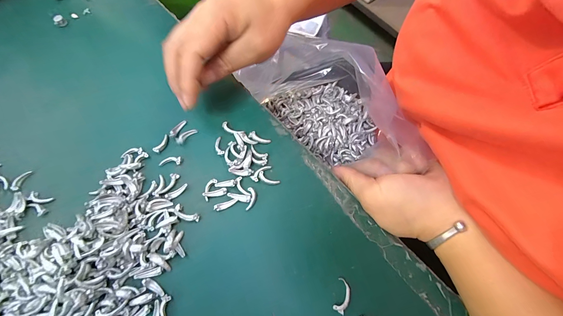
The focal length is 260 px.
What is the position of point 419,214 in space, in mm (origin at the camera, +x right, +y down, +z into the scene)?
(97, 40, 182)

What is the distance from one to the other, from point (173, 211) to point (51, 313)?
9.9 cm

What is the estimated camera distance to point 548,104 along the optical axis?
0.140m

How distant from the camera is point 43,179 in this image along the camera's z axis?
0.773ft

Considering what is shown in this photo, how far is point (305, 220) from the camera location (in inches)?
8.56

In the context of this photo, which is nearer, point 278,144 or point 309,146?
point 278,144

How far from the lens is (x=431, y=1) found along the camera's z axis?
0.619 ft

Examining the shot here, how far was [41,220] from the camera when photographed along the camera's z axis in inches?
8.57

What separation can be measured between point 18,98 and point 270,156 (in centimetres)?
28.2

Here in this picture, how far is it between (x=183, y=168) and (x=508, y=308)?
0.831 ft

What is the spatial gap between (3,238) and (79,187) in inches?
2.48

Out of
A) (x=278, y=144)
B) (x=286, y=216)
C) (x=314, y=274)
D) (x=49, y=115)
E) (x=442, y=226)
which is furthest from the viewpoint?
(x=49, y=115)

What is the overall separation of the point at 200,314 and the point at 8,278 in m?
0.147

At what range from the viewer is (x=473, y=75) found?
172 mm

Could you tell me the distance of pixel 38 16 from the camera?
32.3 centimetres

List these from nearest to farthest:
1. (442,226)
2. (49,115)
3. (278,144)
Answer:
(442,226) → (278,144) → (49,115)

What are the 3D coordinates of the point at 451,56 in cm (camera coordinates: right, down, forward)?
(11.9, -7.1, 18.2)

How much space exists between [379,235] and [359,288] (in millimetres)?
44

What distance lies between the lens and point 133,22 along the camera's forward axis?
320mm

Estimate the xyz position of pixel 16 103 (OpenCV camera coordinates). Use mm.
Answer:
(-281, -57, 275)

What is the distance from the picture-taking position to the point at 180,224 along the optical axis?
0.215 meters

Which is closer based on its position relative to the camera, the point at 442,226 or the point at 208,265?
the point at 442,226
